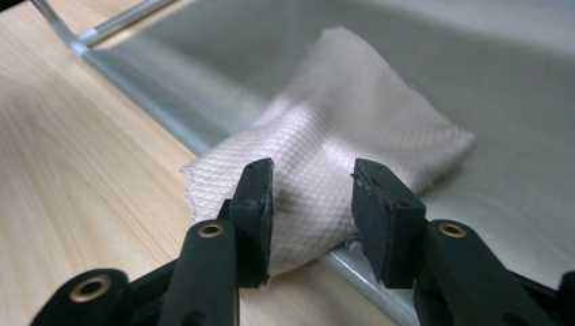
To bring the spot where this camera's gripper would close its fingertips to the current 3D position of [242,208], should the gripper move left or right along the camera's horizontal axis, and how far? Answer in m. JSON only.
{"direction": "left", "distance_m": 0.019}

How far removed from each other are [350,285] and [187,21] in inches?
9.88

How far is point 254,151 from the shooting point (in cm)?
11.7

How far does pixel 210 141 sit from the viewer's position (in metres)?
0.168

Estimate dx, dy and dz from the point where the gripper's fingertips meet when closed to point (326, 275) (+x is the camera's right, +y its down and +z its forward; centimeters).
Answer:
(0.6, 3.6, 0.0)

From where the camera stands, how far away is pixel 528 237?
0.115 meters

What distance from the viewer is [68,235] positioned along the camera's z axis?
14.5cm

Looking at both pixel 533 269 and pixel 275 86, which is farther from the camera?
pixel 275 86

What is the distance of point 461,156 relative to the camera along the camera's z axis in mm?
134

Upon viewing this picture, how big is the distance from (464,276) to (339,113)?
4.04 inches

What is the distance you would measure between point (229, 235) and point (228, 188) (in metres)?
0.046

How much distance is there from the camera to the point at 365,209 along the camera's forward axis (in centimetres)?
8.6

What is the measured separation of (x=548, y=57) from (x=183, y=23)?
265 millimetres

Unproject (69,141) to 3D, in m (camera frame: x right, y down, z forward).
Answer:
(-0.138, -0.013, 0.186)

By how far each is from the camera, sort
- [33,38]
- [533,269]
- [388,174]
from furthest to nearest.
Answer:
[33,38], [533,269], [388,174]

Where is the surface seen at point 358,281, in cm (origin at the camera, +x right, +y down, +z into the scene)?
(2.8, 4.6, 11.3)

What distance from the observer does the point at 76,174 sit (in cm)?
16.8

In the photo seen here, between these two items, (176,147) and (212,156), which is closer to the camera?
(212,156)

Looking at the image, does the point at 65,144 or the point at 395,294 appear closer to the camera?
the point at 395,294

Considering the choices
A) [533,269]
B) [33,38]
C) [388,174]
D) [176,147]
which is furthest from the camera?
[33,38]

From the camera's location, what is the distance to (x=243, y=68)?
206 millimetres

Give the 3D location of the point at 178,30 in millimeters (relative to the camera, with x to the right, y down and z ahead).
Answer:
(-93, -113, 251)

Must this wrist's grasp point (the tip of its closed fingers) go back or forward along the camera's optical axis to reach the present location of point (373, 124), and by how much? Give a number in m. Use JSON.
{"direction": "forward", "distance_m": 0.032}

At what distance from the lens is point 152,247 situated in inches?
5.30

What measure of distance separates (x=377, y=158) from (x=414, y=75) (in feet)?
0.273

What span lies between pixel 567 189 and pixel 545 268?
3.9 cm

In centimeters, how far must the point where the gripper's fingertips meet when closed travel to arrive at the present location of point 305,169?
0.5
